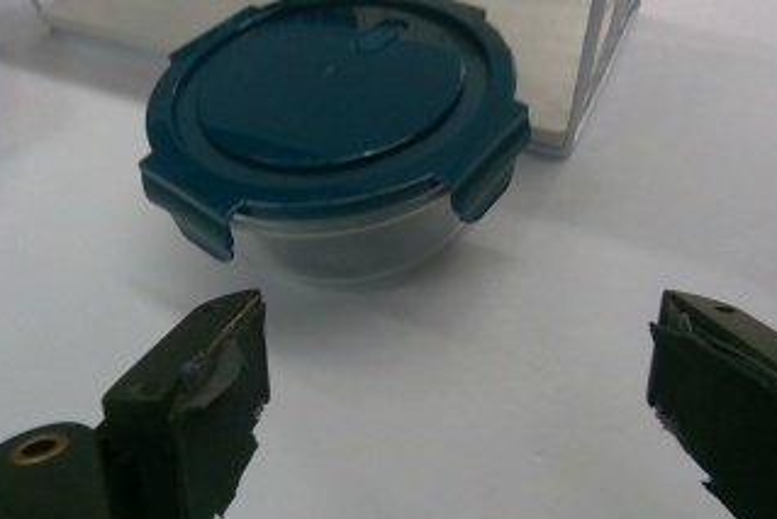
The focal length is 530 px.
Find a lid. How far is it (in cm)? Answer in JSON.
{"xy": [332, 108], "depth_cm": 19.8}
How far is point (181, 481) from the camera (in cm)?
6.7
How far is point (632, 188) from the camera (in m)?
0.257
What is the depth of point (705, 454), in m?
0.082
